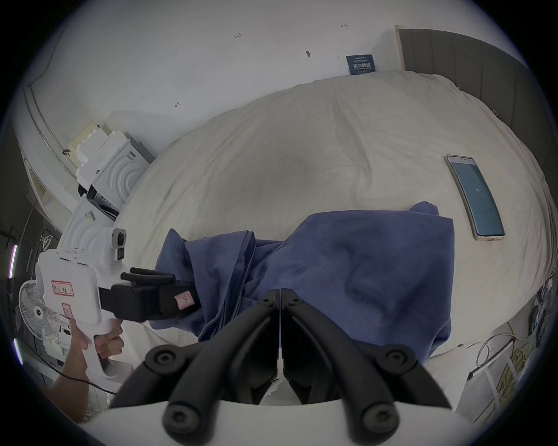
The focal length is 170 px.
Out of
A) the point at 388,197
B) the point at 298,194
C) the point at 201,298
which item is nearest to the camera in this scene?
the point at 201,298

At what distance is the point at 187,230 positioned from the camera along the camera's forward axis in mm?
318

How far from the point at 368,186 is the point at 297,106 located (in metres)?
0.435

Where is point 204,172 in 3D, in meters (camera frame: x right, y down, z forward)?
(-0.213, -0.145, 0.426)

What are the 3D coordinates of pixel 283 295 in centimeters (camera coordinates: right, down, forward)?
(0.3, 4.3, 9.2)

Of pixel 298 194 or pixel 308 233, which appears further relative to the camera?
pixel 298 194

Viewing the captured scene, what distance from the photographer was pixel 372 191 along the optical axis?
208 mm

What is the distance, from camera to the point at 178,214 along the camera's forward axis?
0.366m

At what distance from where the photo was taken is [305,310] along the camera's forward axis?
73 millimetres

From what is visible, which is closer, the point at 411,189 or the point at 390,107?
the point at 411,189

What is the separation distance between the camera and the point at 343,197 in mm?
223

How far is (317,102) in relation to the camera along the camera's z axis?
43.7 cm

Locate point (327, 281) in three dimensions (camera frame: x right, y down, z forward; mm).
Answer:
(50, 61, 160)

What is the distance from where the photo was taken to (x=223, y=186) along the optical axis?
34.7 cm

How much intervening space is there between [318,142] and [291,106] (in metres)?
0.292

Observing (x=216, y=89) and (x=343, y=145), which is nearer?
(x=343, y=145)

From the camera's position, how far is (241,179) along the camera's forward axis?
0.336 meters

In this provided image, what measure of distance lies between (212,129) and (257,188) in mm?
638

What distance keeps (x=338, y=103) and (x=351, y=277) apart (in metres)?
0.483

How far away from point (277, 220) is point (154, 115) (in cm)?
152.4

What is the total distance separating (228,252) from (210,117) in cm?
122.6

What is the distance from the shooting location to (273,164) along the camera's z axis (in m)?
0.322

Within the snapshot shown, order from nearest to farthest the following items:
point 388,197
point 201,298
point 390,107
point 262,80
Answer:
point 201,298 → point 388,197 → point 390,107 → point 262,80
